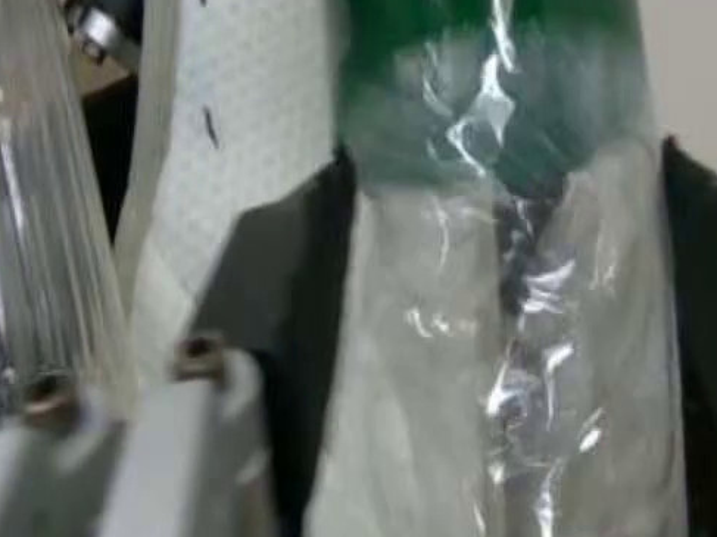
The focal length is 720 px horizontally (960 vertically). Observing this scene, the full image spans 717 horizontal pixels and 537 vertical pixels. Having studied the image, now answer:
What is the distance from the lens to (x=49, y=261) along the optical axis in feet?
0.466

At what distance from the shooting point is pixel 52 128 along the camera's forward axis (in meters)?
0.146

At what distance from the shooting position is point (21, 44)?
14.6 cm

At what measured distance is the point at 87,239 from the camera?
14.7 cm

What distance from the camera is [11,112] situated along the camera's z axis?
0.143 metres

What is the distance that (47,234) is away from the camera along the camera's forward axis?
0.467 ft

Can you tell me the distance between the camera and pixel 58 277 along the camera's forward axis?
14.3cm

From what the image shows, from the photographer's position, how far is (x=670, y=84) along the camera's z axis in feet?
1.617

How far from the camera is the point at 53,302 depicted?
142 mm
